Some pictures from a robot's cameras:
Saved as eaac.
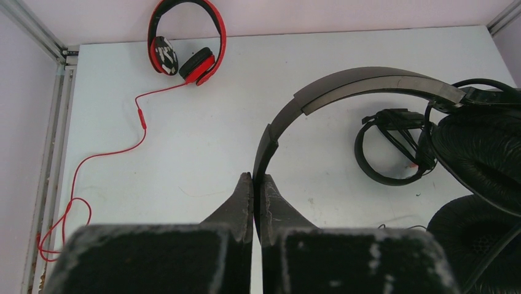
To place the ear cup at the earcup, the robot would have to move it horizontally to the right in the image.
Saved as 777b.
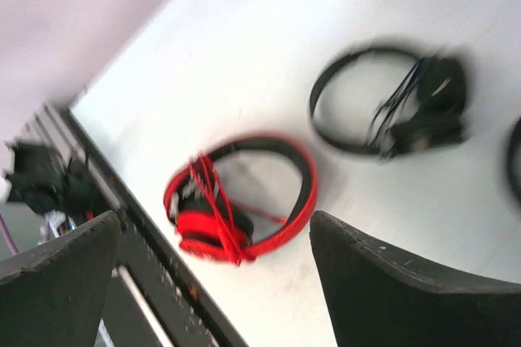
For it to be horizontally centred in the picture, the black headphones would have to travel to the left.
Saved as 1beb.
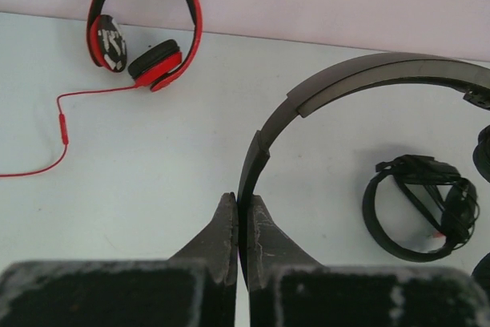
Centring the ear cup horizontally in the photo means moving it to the right.
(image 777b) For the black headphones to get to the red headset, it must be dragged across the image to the left.
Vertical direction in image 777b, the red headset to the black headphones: up.
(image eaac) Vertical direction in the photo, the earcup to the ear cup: up.
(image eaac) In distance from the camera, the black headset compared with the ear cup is closer.
